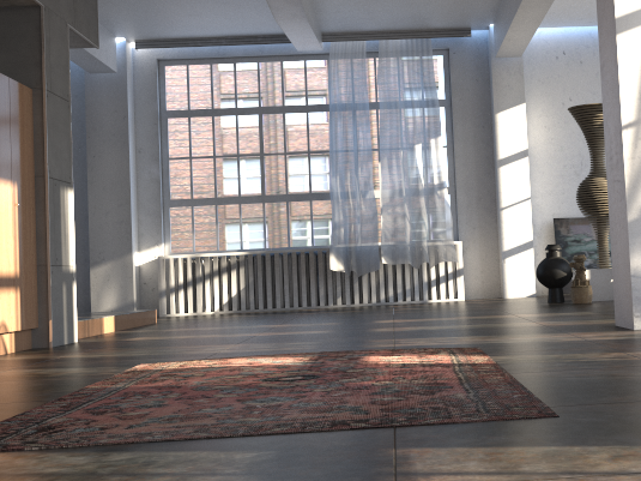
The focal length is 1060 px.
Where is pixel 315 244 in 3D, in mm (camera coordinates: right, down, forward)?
(-58, 50, 15648)

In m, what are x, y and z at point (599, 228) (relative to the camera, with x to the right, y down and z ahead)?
(3.30, -0.14, 12.31)

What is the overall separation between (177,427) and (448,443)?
0.97 meters

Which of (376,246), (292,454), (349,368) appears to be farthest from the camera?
(376,246)

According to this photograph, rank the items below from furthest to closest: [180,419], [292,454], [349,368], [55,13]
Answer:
1. [55,13]
2. [349,368]
3. [180,419]
4. [292,454]

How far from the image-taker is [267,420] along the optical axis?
331cm

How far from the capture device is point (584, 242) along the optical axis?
15.2 metres

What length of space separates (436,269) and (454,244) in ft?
1.80

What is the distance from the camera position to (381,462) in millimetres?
2488

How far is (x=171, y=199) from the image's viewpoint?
15.8m

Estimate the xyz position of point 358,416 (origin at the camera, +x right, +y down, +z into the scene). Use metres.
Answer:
(0.12, 0.54, 3.28)

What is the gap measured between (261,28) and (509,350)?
10.3 meters

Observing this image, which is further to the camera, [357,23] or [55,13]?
[357,23]

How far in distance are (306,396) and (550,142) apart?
12242 mm

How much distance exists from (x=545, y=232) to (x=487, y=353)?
33.8 ft

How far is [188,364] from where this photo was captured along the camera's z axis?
18.7 feet

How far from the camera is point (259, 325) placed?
10.6 metres

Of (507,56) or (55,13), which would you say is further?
(507,56)

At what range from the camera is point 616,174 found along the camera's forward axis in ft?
22.5

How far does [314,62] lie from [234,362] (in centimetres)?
1073

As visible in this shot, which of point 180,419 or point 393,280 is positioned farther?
point 393,280

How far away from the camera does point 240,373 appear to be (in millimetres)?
4951

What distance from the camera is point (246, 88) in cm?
1579
